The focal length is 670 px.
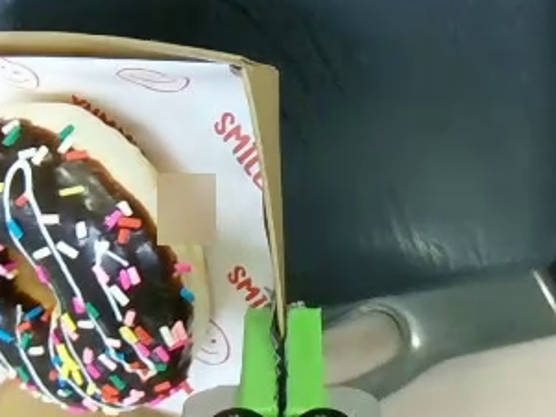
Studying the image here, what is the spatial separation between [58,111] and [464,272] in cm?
19.6

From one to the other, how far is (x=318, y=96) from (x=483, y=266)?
0.106 meters

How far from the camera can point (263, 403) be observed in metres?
0.118

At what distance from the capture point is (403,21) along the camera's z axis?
237 mm

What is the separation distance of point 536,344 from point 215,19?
0.703 ft

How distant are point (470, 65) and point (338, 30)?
0.173 ft

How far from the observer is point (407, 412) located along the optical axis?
1.059 ft

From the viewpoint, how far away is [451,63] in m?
0.244

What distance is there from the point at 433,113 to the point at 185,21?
10.0cm

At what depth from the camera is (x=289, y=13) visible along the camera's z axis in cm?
23.5

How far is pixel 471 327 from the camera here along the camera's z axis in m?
0.279

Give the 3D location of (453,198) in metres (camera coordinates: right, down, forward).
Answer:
(0.072, -0.004, 0.268)

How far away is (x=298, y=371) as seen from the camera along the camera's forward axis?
0.125 m

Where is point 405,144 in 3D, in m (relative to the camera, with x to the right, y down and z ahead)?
(0.050, -0.025, 0.257)

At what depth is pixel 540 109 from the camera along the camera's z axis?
252mm

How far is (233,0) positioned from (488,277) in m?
0.160

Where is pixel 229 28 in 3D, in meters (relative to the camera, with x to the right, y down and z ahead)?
(-0.017, -0.065, 0.237)

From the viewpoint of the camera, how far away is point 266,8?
23.4 cm
